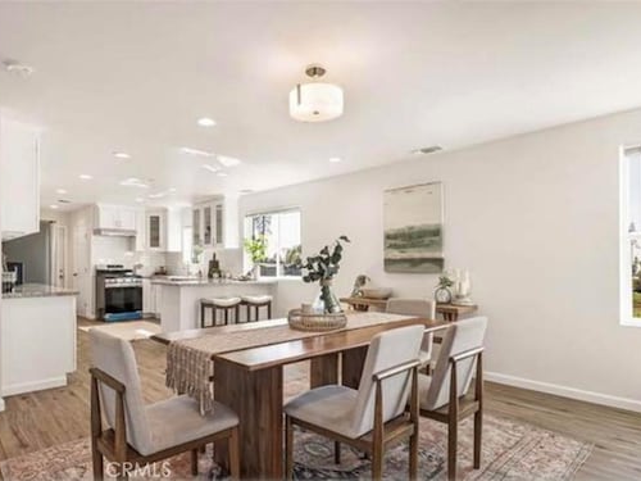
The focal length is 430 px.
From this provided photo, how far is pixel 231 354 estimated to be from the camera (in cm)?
200

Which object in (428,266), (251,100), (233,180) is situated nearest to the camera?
(251,100)

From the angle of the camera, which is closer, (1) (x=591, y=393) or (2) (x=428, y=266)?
(1) (x=591, y=393)

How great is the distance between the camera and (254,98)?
10.2 ft

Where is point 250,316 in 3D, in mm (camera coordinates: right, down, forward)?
(-1109, 1191, 6673)

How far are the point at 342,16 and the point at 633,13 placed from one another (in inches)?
56.3

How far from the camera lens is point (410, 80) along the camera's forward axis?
2880 mm

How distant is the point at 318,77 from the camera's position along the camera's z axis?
2721mm

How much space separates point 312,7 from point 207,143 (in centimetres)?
252

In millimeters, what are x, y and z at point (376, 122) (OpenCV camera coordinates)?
(473, -1018, 3736)

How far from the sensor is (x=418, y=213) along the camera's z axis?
5046 mm

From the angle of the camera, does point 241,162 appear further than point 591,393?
Yes

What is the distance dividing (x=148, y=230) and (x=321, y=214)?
4700 mm

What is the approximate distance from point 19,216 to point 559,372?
4942 mm

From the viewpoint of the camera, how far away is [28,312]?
377 centimetres

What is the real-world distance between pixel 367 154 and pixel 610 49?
254 cm

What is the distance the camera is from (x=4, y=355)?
3597 mm

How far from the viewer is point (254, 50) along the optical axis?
239cm

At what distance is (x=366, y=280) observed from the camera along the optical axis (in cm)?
547

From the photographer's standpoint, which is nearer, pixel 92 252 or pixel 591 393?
pixel 591 393

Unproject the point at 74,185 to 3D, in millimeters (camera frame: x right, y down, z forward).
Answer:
(-3758, -845, 6278)

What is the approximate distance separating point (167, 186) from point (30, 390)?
11.9 feet

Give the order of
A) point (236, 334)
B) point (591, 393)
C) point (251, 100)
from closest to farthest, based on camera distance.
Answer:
1. point (236, 334)
2. point (251, 100)
3. point (591, 393)
